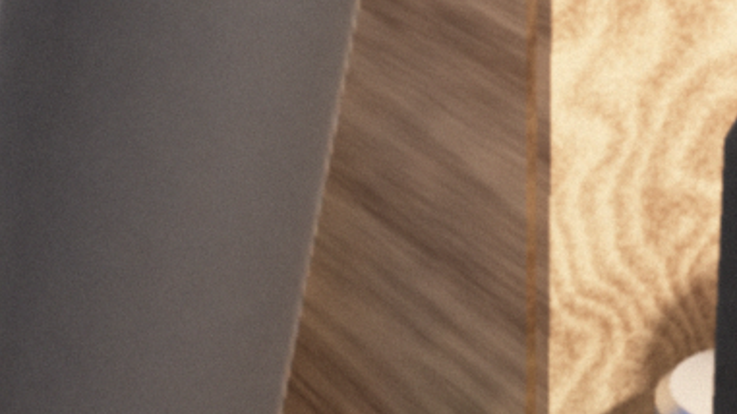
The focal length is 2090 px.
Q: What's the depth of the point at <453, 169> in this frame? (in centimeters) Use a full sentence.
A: The range from the camera to the point at <453, 169> is 65.0 centimetres.
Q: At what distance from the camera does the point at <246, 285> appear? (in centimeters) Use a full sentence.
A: The point at <246, 285> has a depth from the camera of 41.9 centimetres.
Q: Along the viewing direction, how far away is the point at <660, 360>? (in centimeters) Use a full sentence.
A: Looking through the camera, the point at <660, 360> is about 64.6 centimetres away.
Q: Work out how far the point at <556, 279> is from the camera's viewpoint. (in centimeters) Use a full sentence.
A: As far as I can tell, the point at <556, 279> is 61.6 centimetres from the camera.
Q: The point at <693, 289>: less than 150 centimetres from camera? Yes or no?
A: yes
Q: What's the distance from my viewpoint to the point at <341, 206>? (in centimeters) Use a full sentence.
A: The camera is separated from the point at <341, 206> by 73.5 centimetres.
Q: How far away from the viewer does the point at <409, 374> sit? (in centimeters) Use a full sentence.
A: The camera's distance to the point at <409, 374> comes out to 71.1 centimetres.
